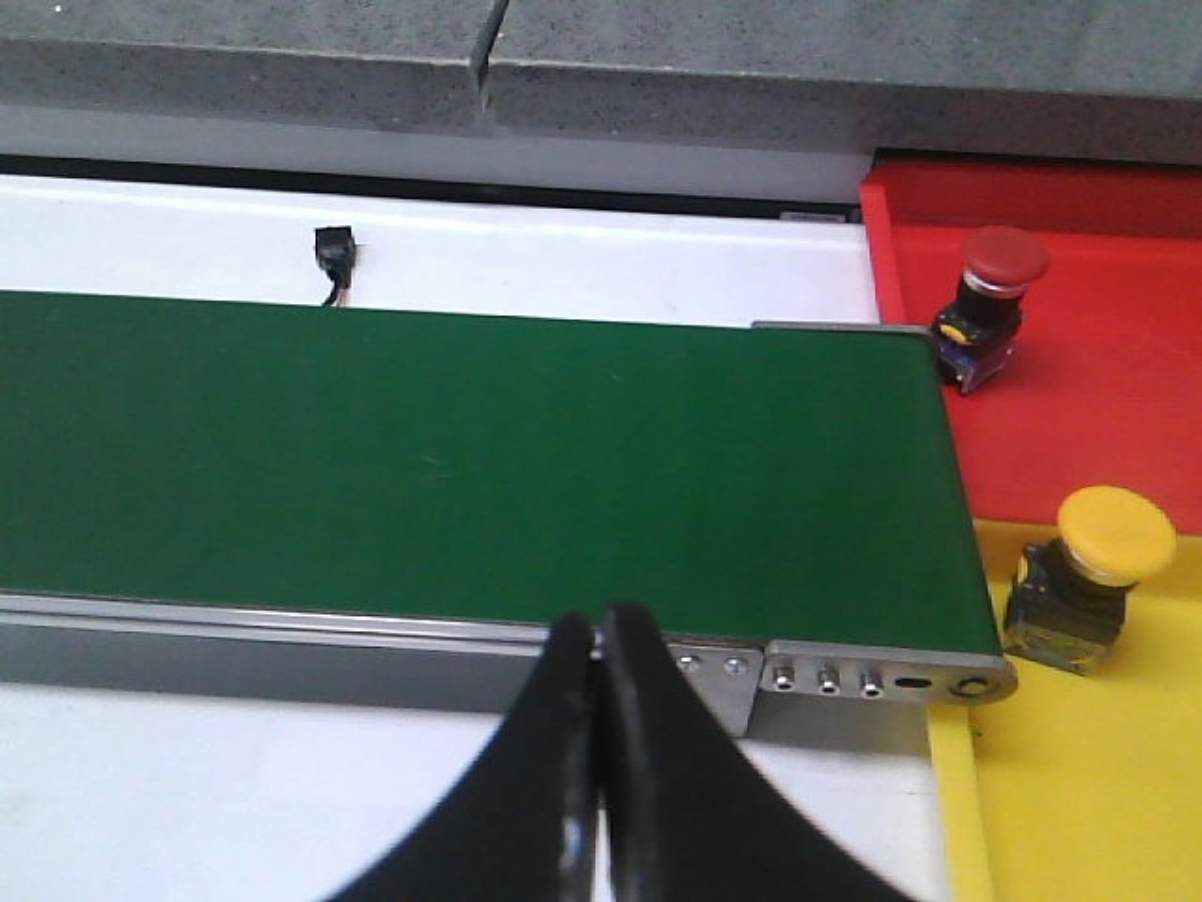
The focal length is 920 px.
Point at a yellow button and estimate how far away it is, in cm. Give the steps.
Location: (1120, 536)
Opposite edges: (1088, 488), (1146, 575)
Span in the image = √((1146 − 1088)² + (575 − 488)²) = 105 px
True span ≈ 3.5 cm
Distance = focal length × true span ÷ span in the image = 920 × 3.5 ÷ 105 = 30.7 cm
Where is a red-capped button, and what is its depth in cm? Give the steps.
Location: (1003, 254)
Opposite edges: (964, 255), (1047, 255)
Span in the image = 1047 − 964 = 83 px
True span ≈ 3.6 cm
Distance = focal length × true span ÷ span in the image = 920 × 3.6 ÷ 83 = 39.9 cm
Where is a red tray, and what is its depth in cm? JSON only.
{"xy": [1095, 403], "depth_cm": 45.8}
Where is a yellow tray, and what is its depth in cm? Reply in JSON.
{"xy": [1071, 780], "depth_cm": 33.9}
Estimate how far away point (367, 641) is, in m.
0.32
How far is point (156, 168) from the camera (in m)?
0.58
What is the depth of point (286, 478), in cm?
34.7
